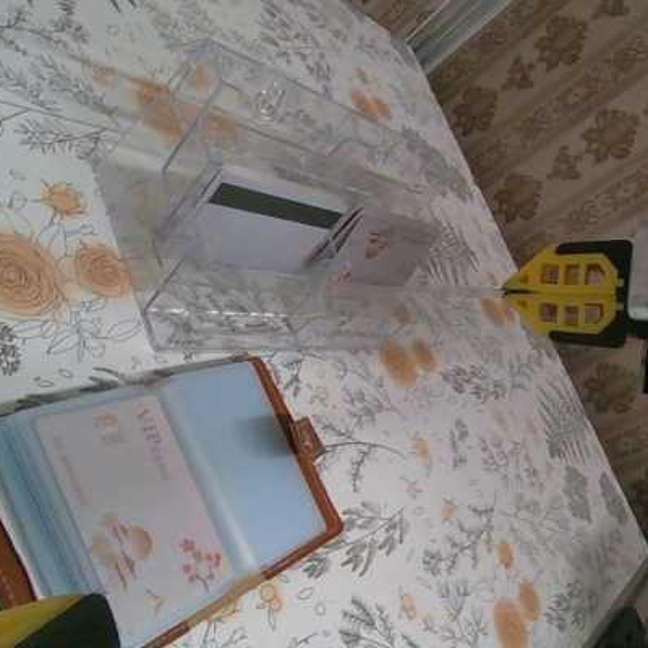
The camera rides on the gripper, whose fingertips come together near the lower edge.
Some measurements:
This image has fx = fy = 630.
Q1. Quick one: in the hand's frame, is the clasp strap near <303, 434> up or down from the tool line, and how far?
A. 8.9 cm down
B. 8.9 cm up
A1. A

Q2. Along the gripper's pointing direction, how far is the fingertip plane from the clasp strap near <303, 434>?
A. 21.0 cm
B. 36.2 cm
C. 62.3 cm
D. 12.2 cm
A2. A

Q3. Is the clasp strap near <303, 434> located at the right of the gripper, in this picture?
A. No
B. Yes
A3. A

